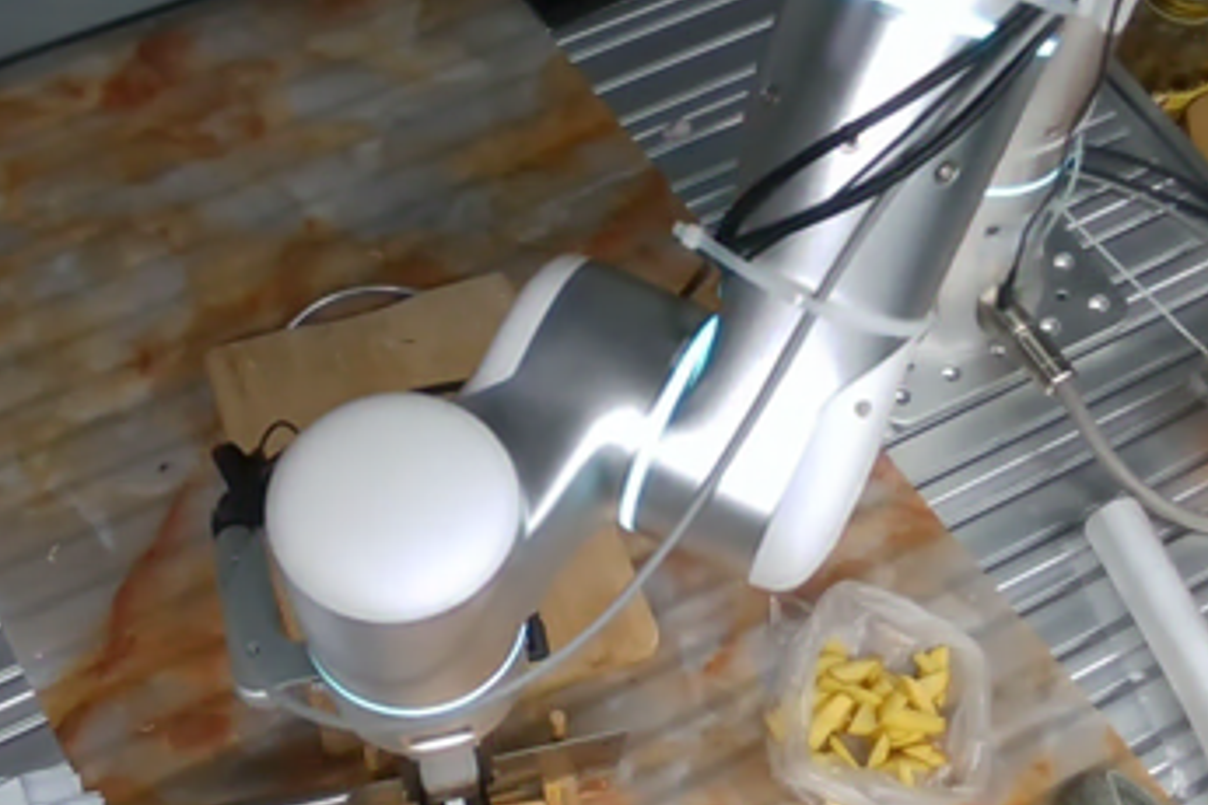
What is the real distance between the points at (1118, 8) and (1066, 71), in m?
0.052
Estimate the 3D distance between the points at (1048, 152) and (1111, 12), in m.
0.121
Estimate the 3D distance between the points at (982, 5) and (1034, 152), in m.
0.522
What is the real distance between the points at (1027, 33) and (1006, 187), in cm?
52.7
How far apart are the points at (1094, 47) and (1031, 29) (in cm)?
45.2
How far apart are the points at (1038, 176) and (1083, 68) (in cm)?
9.6
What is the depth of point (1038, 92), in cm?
100.3
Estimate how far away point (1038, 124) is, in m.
1.028
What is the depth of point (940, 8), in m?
0.557
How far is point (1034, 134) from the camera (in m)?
1.036
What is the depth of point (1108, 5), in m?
0.941
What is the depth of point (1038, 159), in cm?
105.9
